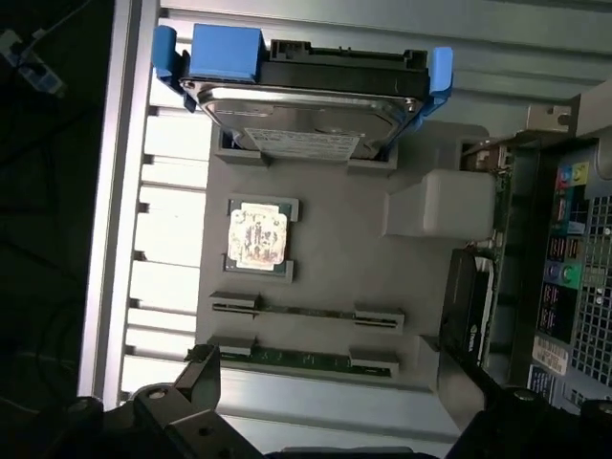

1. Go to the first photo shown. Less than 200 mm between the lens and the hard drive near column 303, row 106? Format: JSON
{"estimate": true}
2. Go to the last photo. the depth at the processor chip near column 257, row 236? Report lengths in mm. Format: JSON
{"estimate_mm": 280}
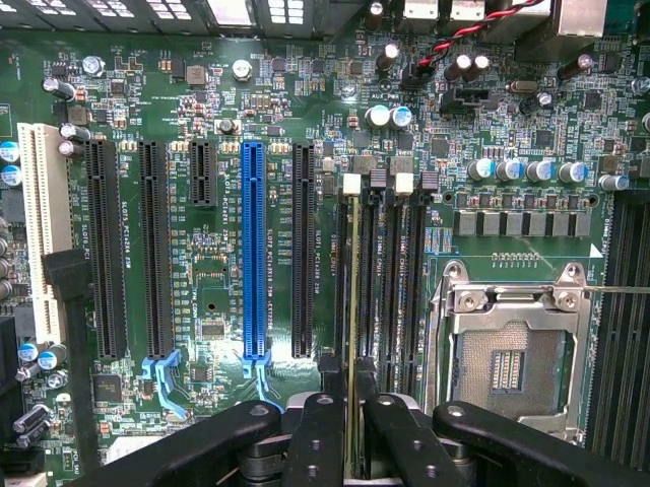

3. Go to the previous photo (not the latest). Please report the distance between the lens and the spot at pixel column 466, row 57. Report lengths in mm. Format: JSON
{"estimate_mm": 297}
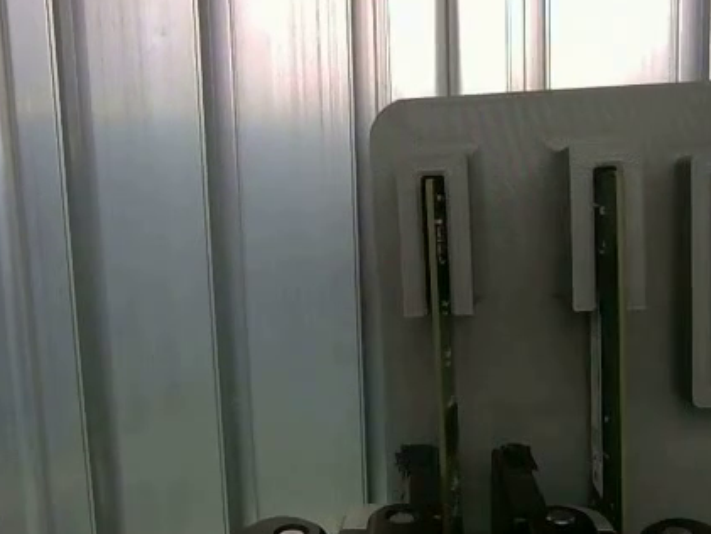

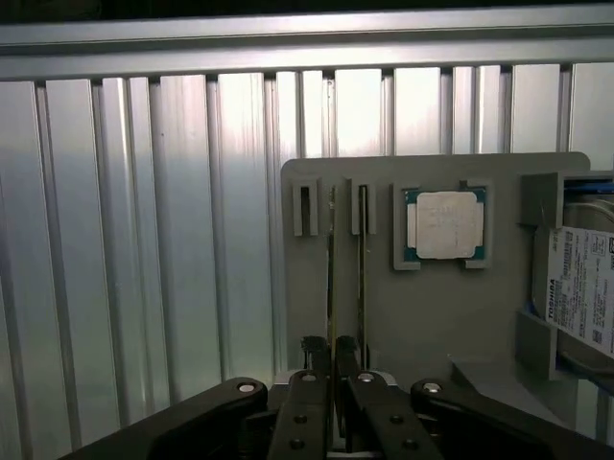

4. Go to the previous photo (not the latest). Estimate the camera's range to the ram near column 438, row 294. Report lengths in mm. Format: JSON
{"estimate_mm": 140}
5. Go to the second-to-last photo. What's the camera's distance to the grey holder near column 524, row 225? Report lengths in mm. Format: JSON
{"estimate_mm": 157}
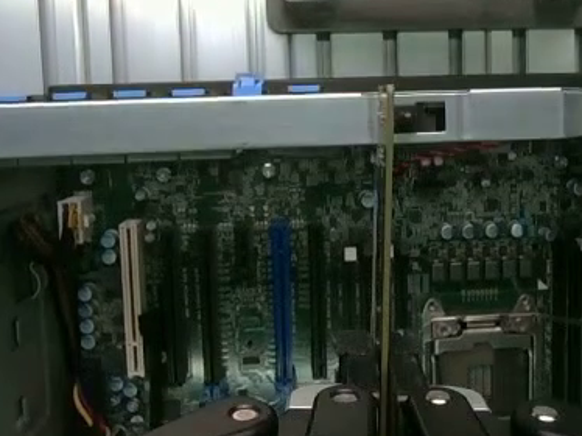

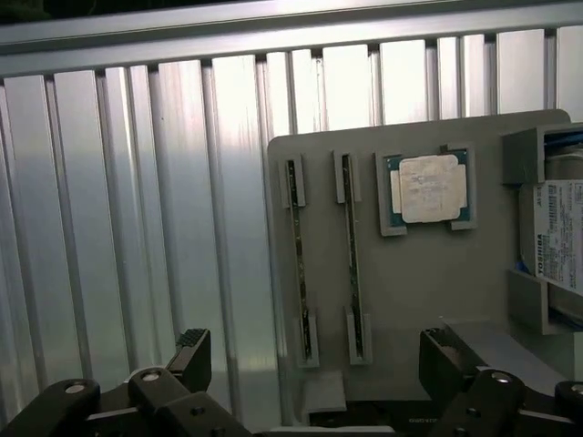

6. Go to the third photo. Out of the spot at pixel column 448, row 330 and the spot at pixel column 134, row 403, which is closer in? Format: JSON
{"estimate": "spot at pixel column 448, row 330"}
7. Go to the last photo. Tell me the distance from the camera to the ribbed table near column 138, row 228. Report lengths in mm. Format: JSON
{"estimate_mm": 274}
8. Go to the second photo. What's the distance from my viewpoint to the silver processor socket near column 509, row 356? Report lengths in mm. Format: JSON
{"estimate_mm": 186}
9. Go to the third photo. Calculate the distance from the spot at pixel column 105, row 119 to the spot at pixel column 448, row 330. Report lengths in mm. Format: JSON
{"estimate_mm": 110}
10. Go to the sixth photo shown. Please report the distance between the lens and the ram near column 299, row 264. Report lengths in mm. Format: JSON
{"estimate_mm": 245}
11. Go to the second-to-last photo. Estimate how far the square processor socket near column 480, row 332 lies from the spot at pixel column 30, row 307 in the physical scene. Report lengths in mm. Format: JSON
{"estimate_mm": 248}
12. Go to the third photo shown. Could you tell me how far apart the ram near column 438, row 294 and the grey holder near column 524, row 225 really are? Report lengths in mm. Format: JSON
{"estimate_mm": 32}
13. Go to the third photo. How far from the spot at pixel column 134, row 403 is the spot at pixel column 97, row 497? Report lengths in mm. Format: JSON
{"estimate_mm": 31}
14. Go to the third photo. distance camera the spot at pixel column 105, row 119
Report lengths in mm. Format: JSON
{"estimate_mm": 188}
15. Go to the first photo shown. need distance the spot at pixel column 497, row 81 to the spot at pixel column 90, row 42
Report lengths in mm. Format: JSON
{"estimate_mm": 1277}
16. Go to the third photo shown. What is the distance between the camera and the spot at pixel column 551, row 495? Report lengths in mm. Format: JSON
{"estimate_mm": 162}
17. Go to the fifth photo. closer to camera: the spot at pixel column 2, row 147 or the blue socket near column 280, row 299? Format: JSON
{"estimate": "spot at pixel column 2, row 147"}
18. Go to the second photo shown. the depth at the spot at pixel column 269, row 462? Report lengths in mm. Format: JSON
{"estimate_mm": 93}
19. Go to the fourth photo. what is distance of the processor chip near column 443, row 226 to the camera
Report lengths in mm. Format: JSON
{"estimate_mm": 236}
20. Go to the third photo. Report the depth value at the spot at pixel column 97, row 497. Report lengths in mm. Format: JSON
{"estimate_mm": 199}
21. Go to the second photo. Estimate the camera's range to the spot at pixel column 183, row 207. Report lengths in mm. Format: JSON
{"estimate_mm": 170}
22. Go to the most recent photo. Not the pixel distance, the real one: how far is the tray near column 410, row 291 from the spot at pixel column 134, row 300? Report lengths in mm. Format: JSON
{"estimate_mm": 209}
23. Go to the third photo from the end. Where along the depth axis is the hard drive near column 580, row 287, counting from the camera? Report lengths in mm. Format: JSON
{"estimate_mm": 199}
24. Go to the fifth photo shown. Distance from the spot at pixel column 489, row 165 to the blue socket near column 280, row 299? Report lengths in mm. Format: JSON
{"estimate_mm": 145}
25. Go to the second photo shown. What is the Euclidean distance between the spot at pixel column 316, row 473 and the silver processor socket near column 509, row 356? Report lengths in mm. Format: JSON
{"estimate_mm": 144}
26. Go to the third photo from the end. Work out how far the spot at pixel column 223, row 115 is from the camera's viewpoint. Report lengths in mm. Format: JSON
{"estimate_mm": 259}
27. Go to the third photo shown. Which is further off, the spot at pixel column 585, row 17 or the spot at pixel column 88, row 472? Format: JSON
{"estimate": "spot at pixel column 88, row 472"}
